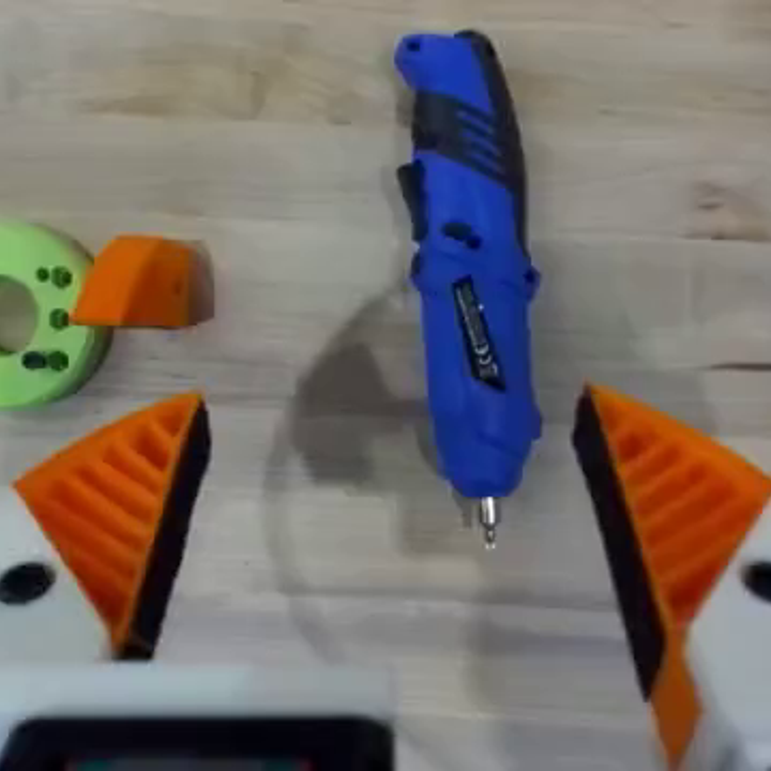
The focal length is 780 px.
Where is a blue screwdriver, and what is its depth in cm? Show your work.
Location: (476, 277)
Endpoints: (419, 295), (538, 280)
Span in the image = √((538 − 419)² + (295 − 280)²) = 120 px
True span ≈ 5.4 cm
Distance from the camera = focal length × true span / span in the image = 780 × 5.4 / 120 = 35.1 cm
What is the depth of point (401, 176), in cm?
35.0
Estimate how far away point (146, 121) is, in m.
0.375
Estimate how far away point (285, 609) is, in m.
0.385
